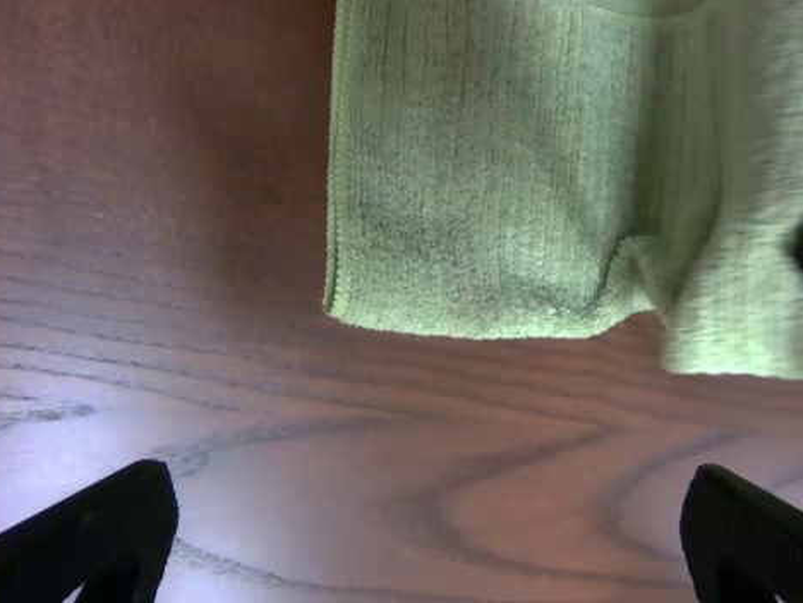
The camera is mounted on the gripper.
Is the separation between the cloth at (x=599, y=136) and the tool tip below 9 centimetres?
No.
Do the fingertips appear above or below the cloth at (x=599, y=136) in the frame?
Below.
